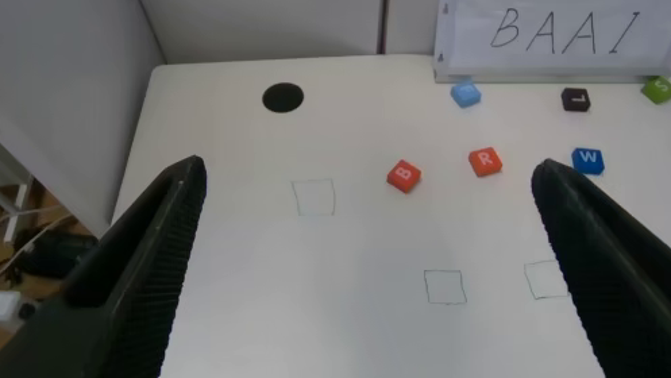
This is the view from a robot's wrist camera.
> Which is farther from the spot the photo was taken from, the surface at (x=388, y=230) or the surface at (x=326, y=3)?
the surface at (x=326, y=3)
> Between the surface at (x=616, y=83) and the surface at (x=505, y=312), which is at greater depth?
the surface at (x=616, y=83)
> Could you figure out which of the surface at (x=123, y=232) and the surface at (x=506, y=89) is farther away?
the surface at (x=506, y=89)
